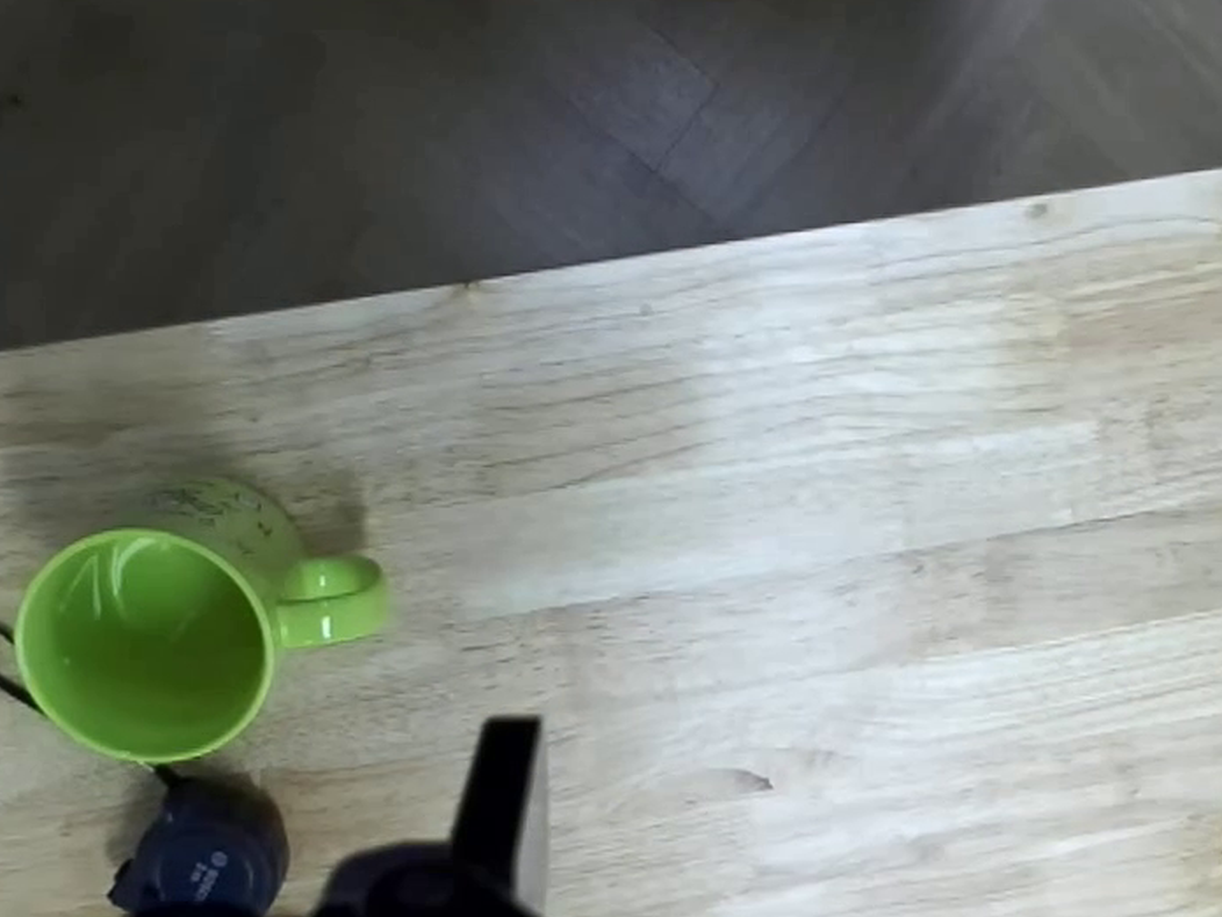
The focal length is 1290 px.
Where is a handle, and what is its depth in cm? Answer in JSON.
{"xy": [334, 603], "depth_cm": 47.1}
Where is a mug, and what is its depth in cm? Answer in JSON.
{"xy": [178, 599], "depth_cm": 53.0}
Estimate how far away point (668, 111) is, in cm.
113.9
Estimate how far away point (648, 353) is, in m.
0.523
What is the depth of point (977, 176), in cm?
117.9
